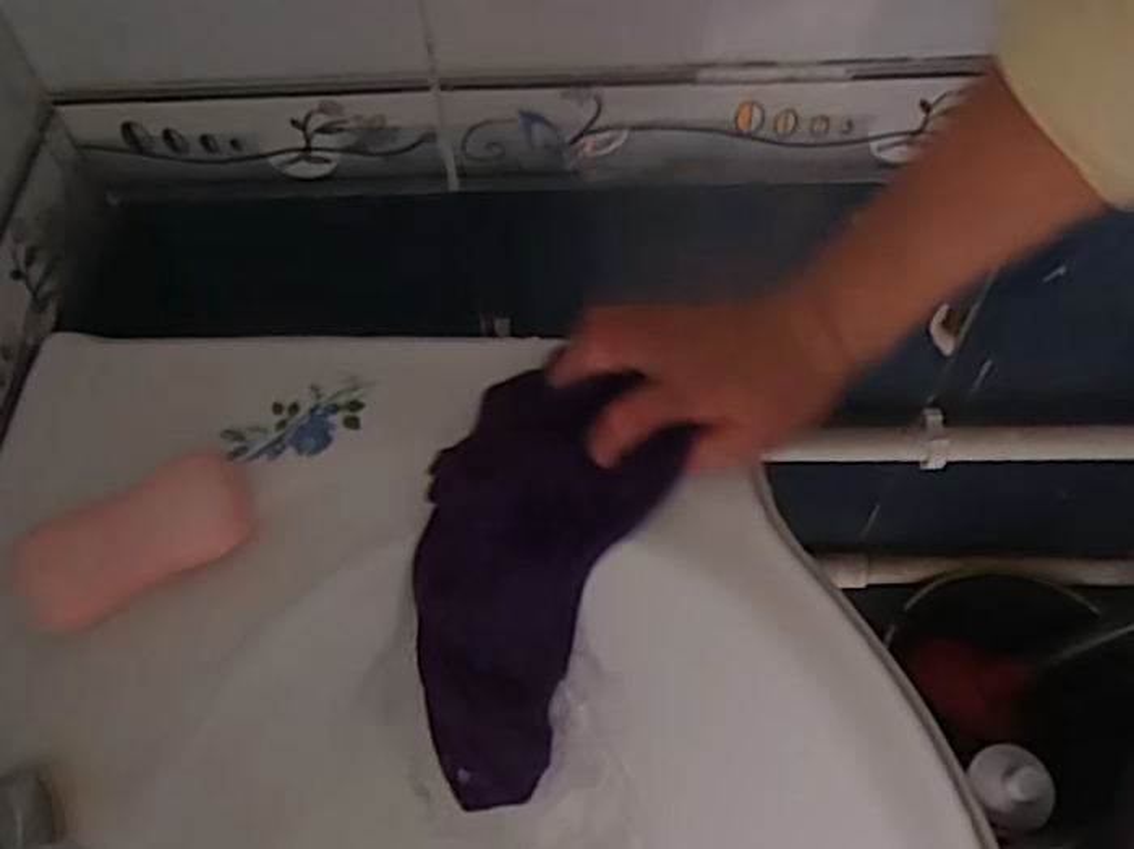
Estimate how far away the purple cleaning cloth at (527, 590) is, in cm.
42.1
